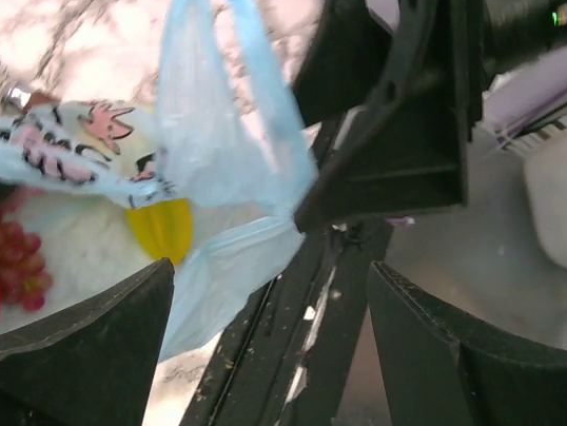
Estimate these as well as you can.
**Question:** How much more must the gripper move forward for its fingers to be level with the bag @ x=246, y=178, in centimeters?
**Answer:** Roughly 11.8 cm.

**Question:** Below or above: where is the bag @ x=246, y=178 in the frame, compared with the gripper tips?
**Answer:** Above.

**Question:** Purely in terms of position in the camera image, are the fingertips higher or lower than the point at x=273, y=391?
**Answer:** Higher.

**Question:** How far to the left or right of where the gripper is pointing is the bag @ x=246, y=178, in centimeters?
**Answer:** 2.1 cm to the left.

